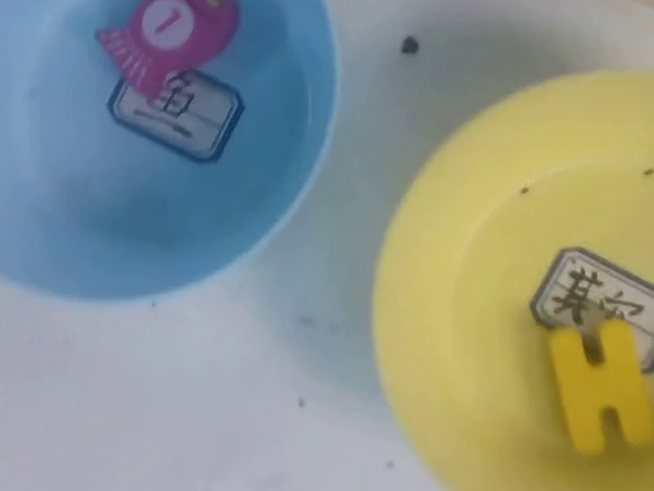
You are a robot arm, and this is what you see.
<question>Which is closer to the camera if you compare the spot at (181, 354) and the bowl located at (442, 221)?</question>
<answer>The bowl located at (442, 221)</answer>
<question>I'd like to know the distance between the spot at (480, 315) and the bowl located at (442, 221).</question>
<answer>~1.4 in</answer>
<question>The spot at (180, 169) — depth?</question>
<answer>~11.2 in</answer>
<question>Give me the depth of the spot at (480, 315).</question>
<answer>~10.4 in</answer>
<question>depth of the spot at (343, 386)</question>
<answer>~10.9 in</answer>
